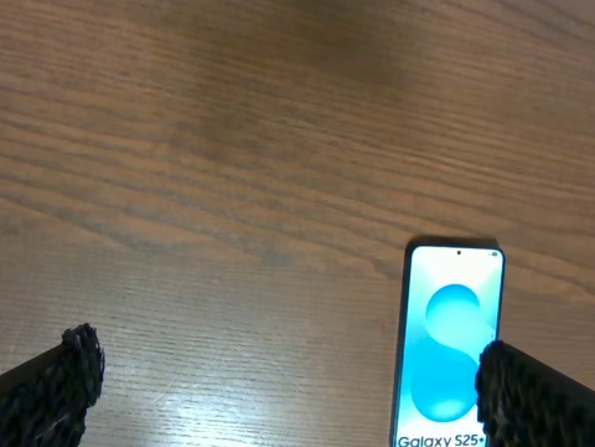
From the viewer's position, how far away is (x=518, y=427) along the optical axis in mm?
83

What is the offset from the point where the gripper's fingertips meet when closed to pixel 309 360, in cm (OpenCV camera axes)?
(1.1, 6.2, 18.6)

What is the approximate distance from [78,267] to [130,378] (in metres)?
0.079

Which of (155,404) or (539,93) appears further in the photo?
(539,93)

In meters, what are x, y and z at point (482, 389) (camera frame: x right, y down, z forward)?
(0.044, 0.040, 0.097)

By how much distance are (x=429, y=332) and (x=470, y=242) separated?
2.86 inches

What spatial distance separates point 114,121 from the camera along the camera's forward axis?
24.9cm

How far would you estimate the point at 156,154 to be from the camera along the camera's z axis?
0.837ft

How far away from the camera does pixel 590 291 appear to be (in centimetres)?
32.3

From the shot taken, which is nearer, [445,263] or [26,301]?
[26,301]

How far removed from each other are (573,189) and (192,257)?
11.52 inches

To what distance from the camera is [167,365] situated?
263mm

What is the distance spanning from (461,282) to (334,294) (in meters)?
0.093

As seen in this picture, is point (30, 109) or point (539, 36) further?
point (539, 36)

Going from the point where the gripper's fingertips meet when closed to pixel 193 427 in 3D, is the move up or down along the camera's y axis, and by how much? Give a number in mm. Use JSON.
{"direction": "down", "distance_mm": 103}

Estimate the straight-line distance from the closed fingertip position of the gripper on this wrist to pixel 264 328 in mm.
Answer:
184

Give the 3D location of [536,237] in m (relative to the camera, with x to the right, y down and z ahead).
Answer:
(0.183, 0.011, 0.311)

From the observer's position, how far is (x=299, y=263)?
0.277 metres

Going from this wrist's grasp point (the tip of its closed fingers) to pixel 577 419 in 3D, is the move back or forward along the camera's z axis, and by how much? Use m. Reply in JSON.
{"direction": "back", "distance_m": 0.029}

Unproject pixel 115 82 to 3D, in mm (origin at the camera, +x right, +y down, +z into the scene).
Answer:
(-114, -88, 248)

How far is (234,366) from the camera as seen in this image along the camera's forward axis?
0.890ft

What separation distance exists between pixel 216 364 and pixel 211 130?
155mm

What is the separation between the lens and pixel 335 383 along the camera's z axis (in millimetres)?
286

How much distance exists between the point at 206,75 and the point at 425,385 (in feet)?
0.862

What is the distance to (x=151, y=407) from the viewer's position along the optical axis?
10.30 inches
